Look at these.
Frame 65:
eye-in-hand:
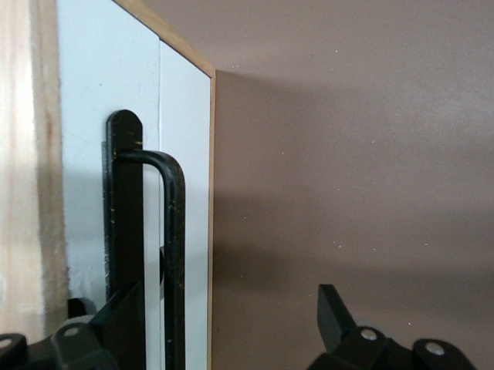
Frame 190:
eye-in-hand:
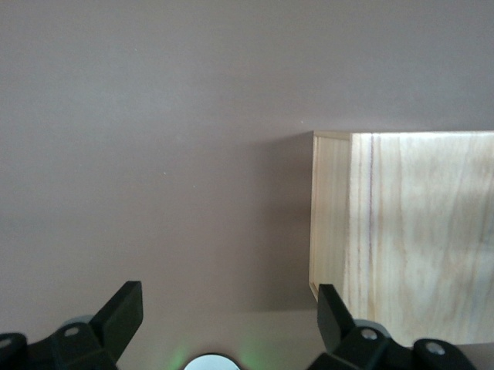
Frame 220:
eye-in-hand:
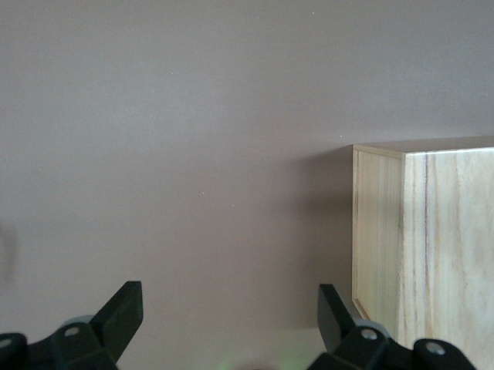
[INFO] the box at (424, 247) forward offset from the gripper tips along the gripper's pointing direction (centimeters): 25
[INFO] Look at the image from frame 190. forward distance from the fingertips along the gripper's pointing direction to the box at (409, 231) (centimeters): 28
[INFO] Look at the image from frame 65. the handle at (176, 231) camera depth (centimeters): 15
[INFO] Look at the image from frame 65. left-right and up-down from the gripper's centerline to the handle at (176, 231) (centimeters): 3 left, 4 up
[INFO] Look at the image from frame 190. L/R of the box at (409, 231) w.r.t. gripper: right
